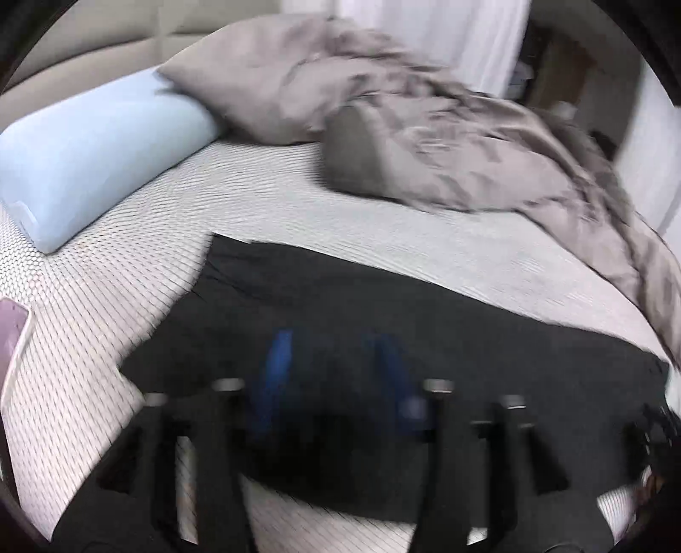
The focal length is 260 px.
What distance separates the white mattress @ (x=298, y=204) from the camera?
approximately 0.336 m
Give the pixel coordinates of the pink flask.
pink flask not visible
